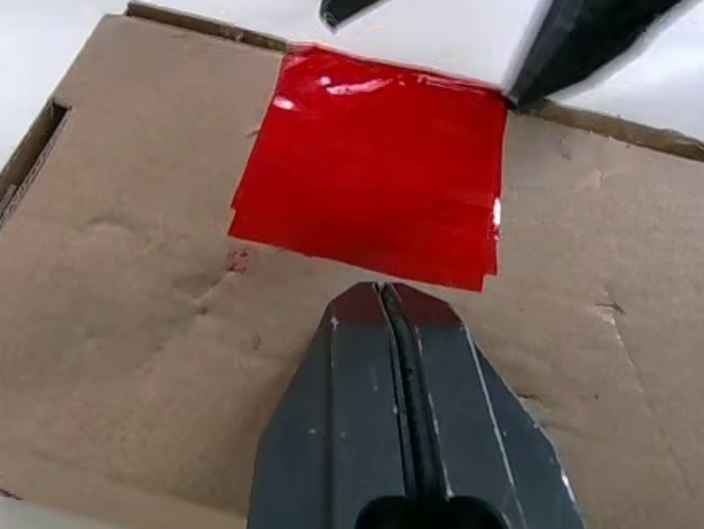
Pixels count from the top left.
distance from camera to the point at (571,333): 0.103 meters
viewer distance to the point at (240,397): 0.091 meters
the point at (240,397) → the point at (409,295) length: 0.030 meters
the point at (266,71) depth value: 0.123 meters
the point at (571,333) distance from the point at (462,254): 0.022 meters
estimated depth of the point at (409,295): 0.098 meters
measured depth of the point at (598,206): 0.117 meters
d(the point at (266,71), the point at (87,100)): 0.034 meters
